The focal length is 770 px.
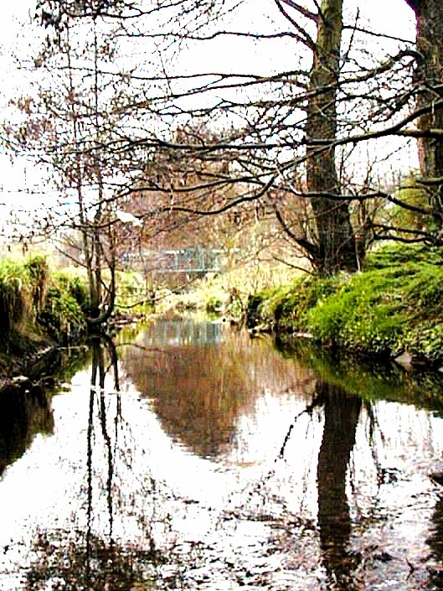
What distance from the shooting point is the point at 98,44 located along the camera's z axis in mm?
6353

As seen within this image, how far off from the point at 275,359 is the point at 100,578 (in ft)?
29.2

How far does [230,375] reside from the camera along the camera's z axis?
10265 millimetres

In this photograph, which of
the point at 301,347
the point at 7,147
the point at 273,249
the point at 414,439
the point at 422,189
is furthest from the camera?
the point at 273,249

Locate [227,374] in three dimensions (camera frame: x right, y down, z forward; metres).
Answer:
(0.08, 1.05, 10.33)

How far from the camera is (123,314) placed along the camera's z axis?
2260cm

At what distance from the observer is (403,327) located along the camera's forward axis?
11122 mm

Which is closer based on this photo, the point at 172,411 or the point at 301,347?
the point at 172,411

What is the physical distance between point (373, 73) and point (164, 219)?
3408 millimetres

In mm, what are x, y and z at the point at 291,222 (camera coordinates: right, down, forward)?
(1433, -1488, 15839)

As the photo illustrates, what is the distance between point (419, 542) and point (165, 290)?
23984mm

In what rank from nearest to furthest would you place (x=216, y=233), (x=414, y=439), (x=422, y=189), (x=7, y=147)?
(x=414, y=439), (x=7, y=147), (x=422, y=189), (x=216, y=233)

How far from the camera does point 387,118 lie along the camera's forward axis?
592 centimetres

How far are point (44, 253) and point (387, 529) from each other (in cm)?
1160

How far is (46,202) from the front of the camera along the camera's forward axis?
38.6 ft

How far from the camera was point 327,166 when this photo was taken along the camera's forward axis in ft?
36.3

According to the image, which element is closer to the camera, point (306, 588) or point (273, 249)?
point (306, 588)

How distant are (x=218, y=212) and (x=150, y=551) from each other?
12.5 ft

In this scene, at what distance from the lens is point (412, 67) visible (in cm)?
650

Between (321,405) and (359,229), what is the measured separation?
7.09 metres

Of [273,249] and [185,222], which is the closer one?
[185,222]

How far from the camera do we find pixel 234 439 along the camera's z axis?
6240 millimetres

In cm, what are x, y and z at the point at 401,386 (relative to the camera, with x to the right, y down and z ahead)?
(203, 103, 882)
